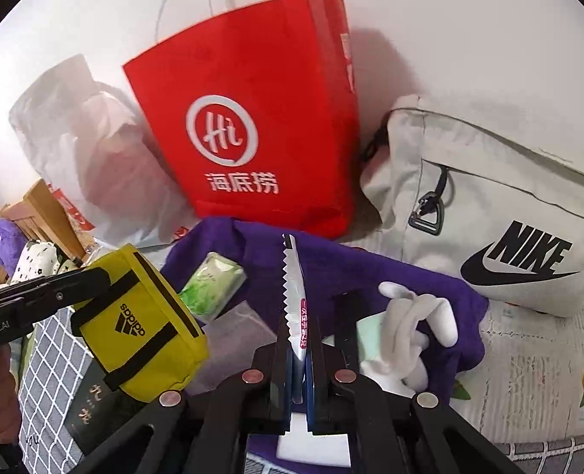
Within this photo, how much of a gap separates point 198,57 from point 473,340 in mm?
348

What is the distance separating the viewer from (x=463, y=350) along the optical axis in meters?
0.167

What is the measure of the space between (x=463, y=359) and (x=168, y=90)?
1.237 feet

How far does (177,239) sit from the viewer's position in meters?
0.391

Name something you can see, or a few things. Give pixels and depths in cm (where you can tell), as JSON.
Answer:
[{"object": "paper shopping bag", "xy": [249, 136], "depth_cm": 24.1}, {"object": "plastic bag", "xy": [78, 146]}, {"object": "Nike backpack", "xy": [498, 205], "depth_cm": 17.5}, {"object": "tissue pack", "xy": [213, 287], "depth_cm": 27.1}, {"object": "cloth", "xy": [344, 274], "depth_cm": 27.4}]

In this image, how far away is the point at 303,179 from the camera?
26.0 cm

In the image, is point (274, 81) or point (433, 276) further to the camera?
point (433, 276)

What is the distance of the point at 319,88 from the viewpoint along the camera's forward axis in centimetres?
18.8

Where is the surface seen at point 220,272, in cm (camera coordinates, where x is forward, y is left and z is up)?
(28.0, 7.9, -3.9)

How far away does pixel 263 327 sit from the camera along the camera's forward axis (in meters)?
0.245

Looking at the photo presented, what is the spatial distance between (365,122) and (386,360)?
0.287 metres

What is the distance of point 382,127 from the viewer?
0.893 feet

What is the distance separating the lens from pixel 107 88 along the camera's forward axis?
0.354m

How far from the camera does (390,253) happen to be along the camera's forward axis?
268mm

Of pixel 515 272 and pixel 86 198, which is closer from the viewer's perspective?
pixel 515 272

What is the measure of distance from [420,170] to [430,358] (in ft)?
0.561

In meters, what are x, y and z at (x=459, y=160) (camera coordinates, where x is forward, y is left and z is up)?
(0.188, -0.144, 0.069)

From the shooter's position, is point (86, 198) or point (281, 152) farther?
point (86, 198)
